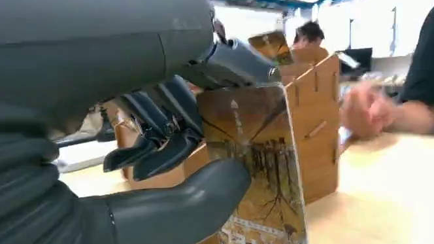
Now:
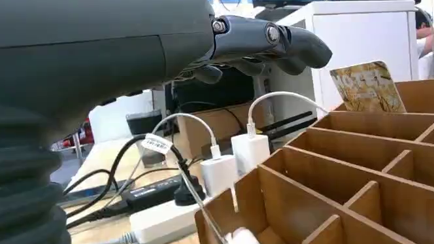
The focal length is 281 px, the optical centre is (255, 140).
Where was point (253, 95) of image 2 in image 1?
hidden
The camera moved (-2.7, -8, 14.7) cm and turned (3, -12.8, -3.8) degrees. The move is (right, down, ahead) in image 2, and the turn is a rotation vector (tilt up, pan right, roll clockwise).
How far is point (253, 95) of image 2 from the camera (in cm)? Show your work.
In image 1: hidden, so can't triangulate
Depth by eye ≈ 78.9 cm
